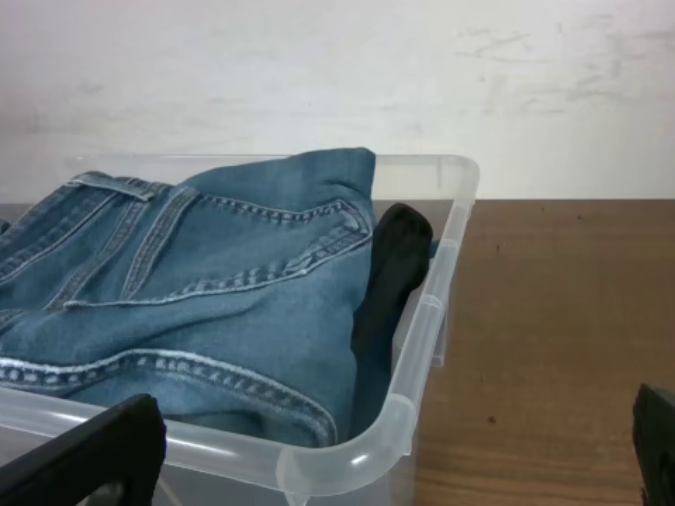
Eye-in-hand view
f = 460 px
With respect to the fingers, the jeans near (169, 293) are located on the left.
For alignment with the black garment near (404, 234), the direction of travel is right.
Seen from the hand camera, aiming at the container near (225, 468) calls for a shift down.
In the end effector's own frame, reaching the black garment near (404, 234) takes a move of 1.4 cm to the right, 3.7 cm down and 19.1 cm forward.
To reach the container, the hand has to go left.
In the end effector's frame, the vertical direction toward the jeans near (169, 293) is down.
